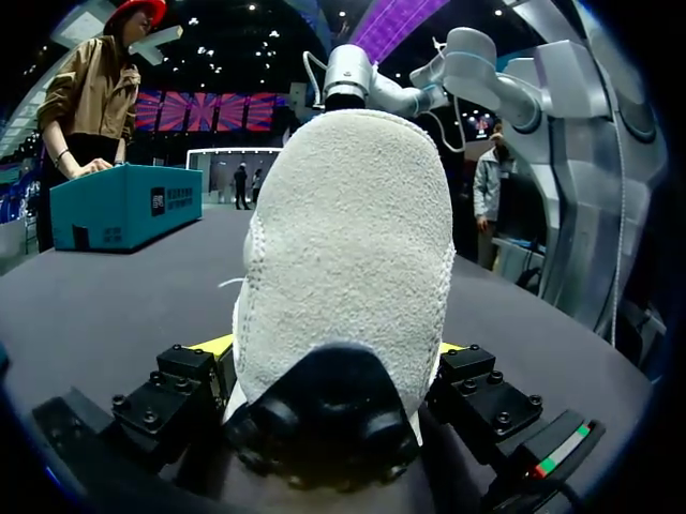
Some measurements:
What distance separates pixel x=255, y=167 from the camera? Use cm.
509.2 cm

how far away is pixel x=218, y=351 from the camera in this shot
Use cm.
7.6 cm

Tell me how far into the scene pixel x=330, y=102 sits, measured from the camera. Use cm.
31.3 cm

Can you tell if pixel x=181, y=271 is more than 15 cm away from the camera?
yes

From the viewpoint of this shot, is pixel x=396, y=337 under 10 cm away?
yes

Pixel x=467, y=292 is how far from the camera? Use cm.
25.4 cm

Give me the range from the camera to pixel x=412, y=108. Use cm.
53.8 cm

how far apart pixel x=218, y=351 and pixel x=255, y=167
Use cm.
582.4 cm

